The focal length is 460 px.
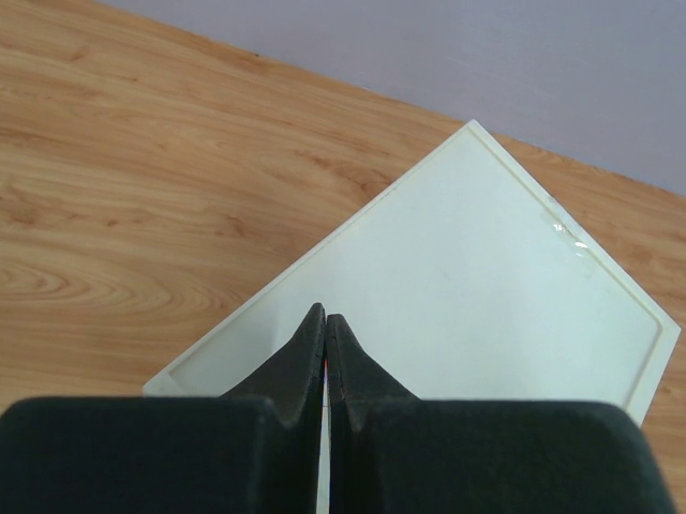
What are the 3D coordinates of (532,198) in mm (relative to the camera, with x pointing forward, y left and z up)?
(260, -105, 33)

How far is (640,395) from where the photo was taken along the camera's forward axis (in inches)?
8.88

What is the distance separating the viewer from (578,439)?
33 mm

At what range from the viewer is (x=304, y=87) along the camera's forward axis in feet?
1.859

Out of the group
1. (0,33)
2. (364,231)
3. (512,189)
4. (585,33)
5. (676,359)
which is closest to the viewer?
(364,231)

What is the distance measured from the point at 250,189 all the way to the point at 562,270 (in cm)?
32.7

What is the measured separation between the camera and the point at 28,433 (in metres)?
0.032

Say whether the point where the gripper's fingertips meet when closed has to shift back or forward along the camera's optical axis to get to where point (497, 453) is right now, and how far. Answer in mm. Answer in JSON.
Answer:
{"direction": "back", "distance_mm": 117}

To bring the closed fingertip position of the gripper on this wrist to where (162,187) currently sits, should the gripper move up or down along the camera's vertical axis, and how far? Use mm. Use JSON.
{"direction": "up", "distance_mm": 87}

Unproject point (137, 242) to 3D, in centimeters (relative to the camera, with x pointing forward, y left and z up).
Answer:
(41.6, 18.7, 1.3)

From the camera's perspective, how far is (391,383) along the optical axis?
0.085 metres

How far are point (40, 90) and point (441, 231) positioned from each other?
432 mm

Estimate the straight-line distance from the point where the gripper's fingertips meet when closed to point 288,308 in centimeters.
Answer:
3.2

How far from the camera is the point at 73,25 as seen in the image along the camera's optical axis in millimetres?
486

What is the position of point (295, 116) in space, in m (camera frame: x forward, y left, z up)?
(0.544, 0.057, 0.165)

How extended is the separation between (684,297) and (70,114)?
80.8 centimetres

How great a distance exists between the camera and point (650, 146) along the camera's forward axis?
0.672 meters

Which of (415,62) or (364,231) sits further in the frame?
(415,62)

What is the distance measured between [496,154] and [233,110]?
0.343 meters

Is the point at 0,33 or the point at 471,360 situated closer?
the point at 471,360

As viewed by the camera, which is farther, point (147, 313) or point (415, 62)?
point (415, 62)

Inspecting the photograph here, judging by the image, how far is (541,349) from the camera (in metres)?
0.221

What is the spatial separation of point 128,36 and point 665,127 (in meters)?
0.695

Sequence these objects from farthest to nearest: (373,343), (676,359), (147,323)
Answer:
(676,359)
(147,323)
(373,343)

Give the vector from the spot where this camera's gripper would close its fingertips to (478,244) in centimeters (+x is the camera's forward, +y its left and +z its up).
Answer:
(8.5, -7.2, 2.6)

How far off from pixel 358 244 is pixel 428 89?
45.9 cm

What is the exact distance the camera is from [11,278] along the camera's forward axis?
367mm
